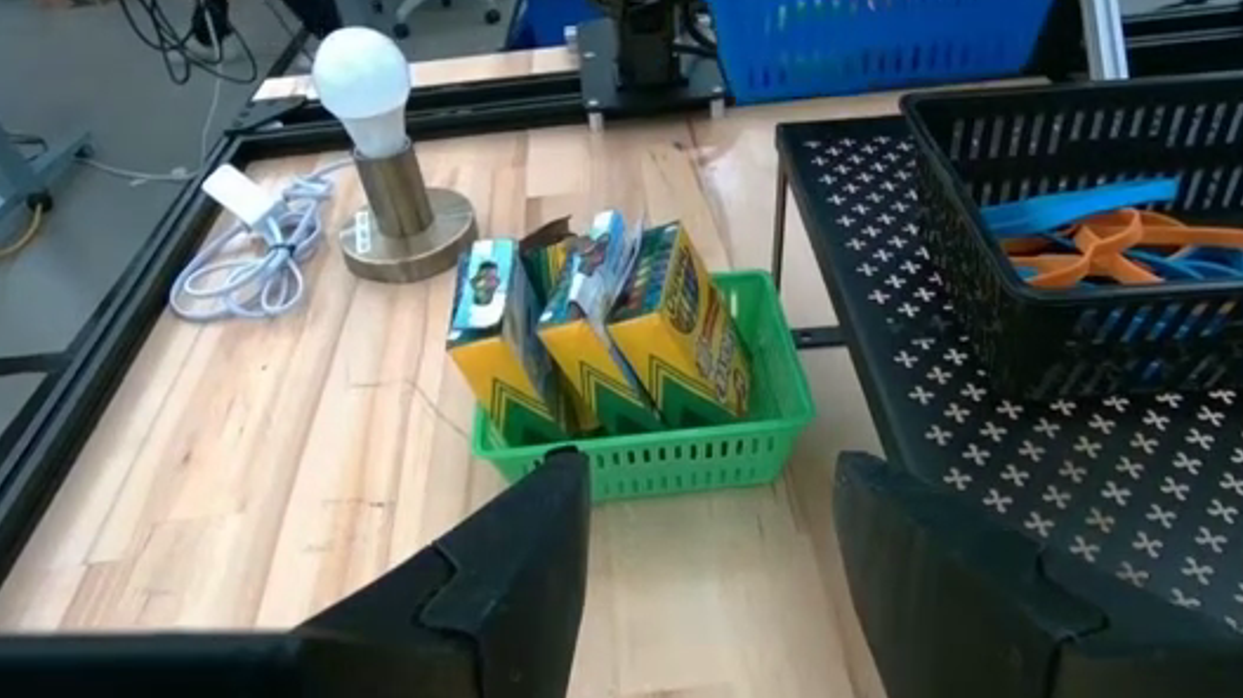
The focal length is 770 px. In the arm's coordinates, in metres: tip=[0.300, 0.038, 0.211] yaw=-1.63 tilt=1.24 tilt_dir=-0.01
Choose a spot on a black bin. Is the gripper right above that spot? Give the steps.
Black bin: pixel (1163, 234)
Where the gripper would land: below the picture
Error right in the picture ≈ 0.178 m
Error up in the picture ≈ 0.184 m
Picture right, in the arm's axes = (cos(yaw), sin(yaw)) = (cos(-1.63), sin(-1.63)) = (-0.059, -0.998)
Picture up, in the arm's axes = (-sin(yaw), cos(yaw)) = (0.998, -0.059)
Move = error right · picture right + error up · picture up = 0.178 · (-0.059, -0.998) + 0.184 · (0.998, -0.059) = (0.173, -0.189) m
New position = tip + move = (0.300, 0.038) + (0.173, -0.189) = (0.473, -0.151) m
Length of the move = √(0.173² + (-0.189)²) = 0.256 m
Lined up (within 0.02 m)? 0.256 ≥ 0.02, so no
